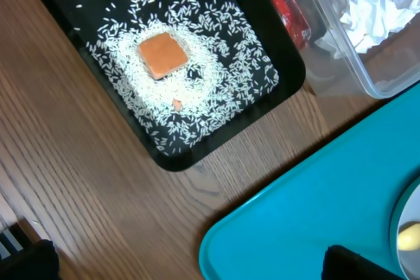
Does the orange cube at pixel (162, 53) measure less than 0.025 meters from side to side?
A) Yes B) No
B
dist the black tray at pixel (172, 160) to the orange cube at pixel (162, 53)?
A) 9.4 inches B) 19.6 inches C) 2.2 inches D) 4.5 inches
D
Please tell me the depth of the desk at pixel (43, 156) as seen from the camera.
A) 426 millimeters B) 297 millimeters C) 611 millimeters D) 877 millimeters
B
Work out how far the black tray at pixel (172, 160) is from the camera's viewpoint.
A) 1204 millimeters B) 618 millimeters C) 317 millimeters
C
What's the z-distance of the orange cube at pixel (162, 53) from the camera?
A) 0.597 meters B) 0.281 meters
B
